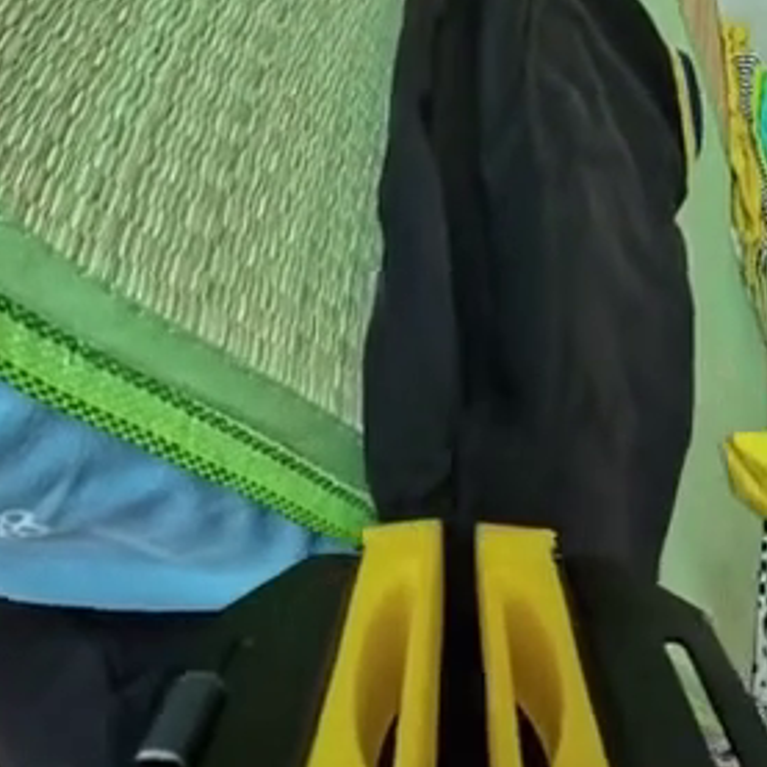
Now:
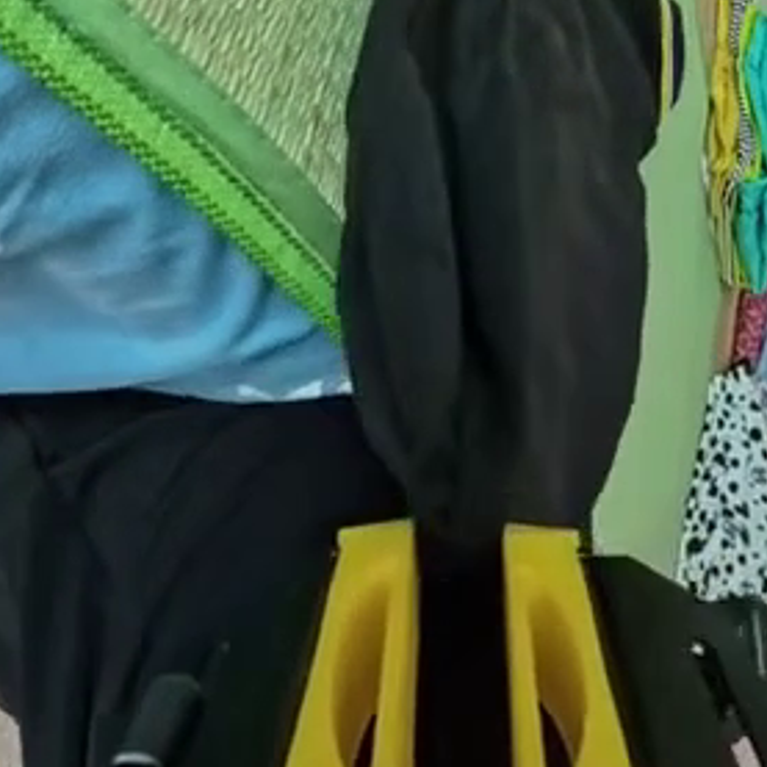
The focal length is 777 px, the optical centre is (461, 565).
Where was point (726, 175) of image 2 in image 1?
[757, 245]
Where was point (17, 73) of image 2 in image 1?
[36, 404]
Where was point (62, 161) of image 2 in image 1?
[96, 462]
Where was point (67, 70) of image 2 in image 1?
[85, 393]
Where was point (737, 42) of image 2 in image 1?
[750, 108]
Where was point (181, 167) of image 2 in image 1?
[215, 458]
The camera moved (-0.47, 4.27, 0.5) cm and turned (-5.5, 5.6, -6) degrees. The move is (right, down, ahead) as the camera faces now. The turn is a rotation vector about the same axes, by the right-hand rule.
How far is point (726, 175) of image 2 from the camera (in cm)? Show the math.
Same point in image 1: (757, 245)
Lens distortion: too large to triangulate
Depth ≈ 84.7 cm
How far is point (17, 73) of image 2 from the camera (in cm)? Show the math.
Same point in image 1: (36, 404)
Lens distortion: too large to triangulate
Depth ≈ 12.2 cm
